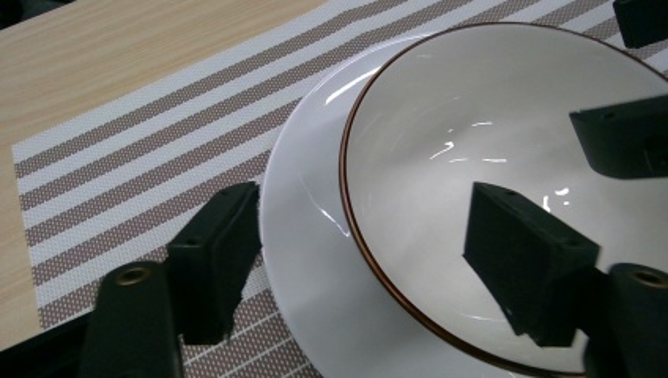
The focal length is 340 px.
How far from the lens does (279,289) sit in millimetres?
147

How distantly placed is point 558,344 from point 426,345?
0.266 ft

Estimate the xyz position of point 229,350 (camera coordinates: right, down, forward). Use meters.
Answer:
(-0.047, 0.073, 0.154)

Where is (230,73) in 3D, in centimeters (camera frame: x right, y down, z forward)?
(-6.5, -7.4, 21.6)

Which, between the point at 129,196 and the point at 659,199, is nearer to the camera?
the point at 659,199

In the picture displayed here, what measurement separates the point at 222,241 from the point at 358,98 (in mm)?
68

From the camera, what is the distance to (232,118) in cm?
20.2

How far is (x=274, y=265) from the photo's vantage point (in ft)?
0.497

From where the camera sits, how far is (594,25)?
0.211 m

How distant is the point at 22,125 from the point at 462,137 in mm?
262

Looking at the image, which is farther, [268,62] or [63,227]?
[268,62]

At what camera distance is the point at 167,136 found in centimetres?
20.1

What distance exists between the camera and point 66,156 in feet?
0.658

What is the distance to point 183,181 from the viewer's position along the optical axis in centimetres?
18.9

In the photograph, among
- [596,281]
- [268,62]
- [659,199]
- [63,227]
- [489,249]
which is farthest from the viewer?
[268,62]

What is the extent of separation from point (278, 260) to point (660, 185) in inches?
6.60

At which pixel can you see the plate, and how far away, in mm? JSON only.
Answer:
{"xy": [303, 237], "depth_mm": 160}

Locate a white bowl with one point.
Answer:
(504, 180)

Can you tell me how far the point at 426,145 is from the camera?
16.9 cm
